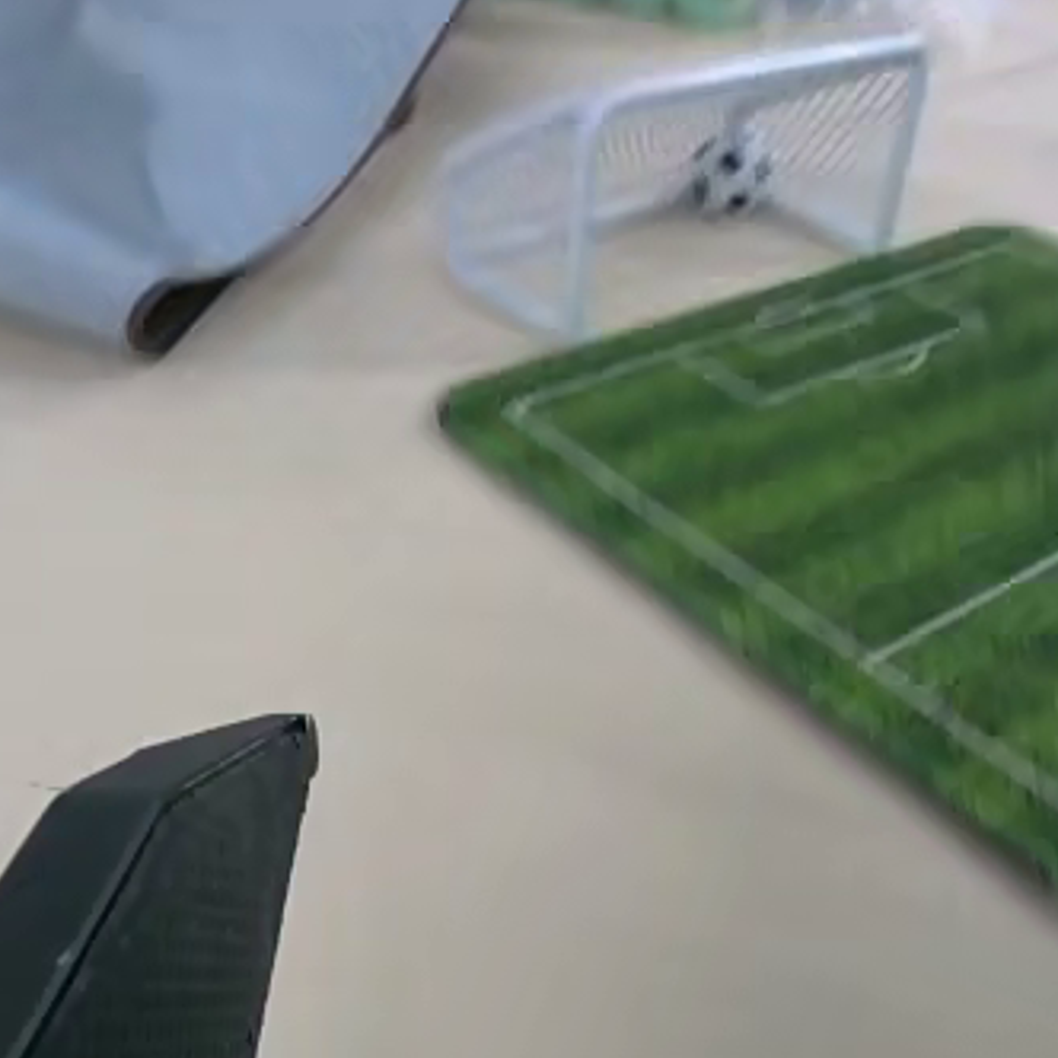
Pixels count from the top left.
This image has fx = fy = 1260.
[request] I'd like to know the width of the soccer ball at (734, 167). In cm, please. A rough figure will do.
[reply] 2 cm
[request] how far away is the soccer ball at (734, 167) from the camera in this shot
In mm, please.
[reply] 355 mm
